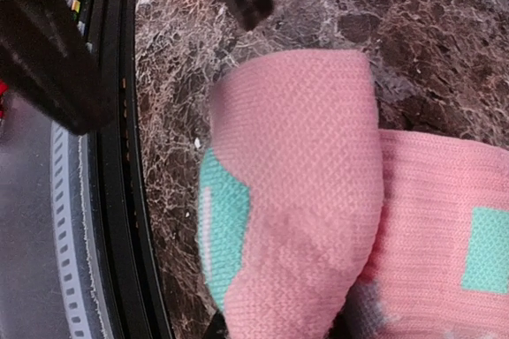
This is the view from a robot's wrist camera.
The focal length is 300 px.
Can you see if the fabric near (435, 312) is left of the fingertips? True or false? false
